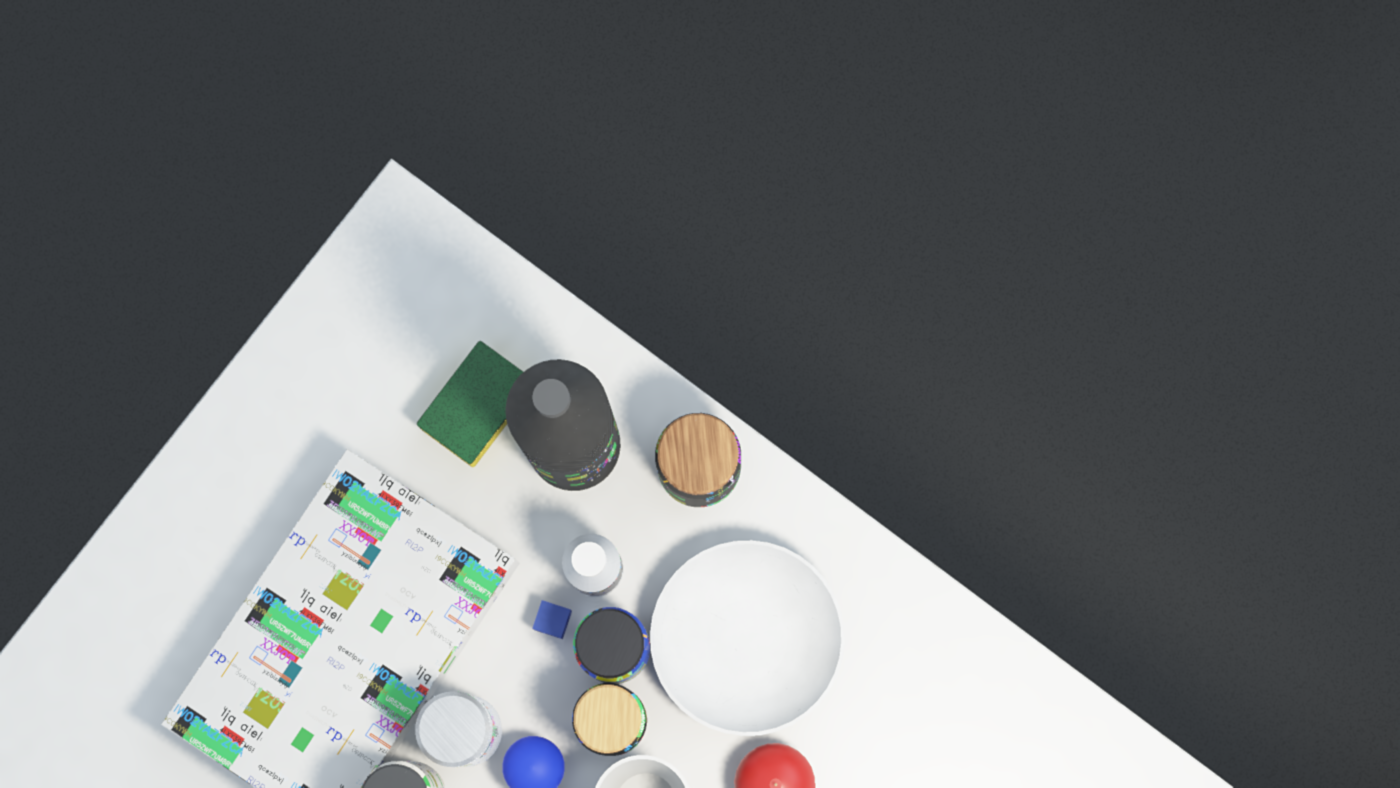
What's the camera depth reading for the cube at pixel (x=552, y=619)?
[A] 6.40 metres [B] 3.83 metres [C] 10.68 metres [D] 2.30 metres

[D] 2.30 metres

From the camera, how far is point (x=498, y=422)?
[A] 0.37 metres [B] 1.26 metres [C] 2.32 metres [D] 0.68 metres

[C] 2.32 metres

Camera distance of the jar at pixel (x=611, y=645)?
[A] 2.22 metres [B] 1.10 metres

[A] 2.22 metres

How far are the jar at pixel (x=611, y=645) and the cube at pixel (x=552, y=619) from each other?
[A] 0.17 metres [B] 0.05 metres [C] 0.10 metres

[C] 0.10 metres

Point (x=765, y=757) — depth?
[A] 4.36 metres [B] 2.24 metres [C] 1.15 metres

[B] 2.24 metres

